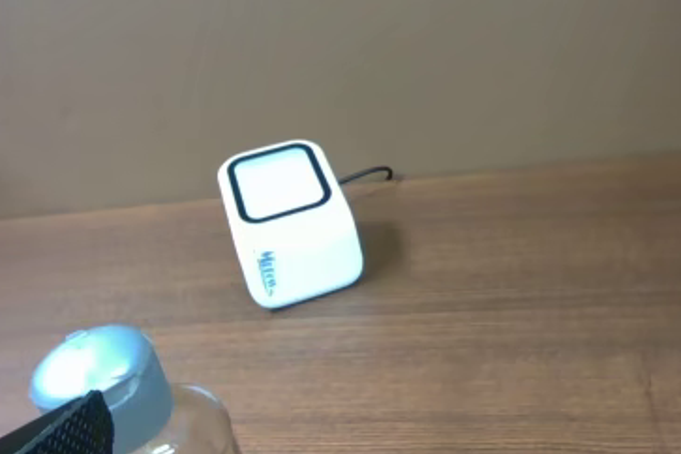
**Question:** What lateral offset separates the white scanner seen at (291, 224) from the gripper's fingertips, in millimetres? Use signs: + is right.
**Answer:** -86

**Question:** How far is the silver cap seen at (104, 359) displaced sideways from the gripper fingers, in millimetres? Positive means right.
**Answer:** -80

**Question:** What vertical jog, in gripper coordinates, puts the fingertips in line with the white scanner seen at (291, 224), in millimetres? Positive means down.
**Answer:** 129

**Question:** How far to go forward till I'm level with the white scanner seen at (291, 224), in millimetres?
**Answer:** 332

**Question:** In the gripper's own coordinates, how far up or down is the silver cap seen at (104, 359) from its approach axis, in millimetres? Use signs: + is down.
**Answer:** 32

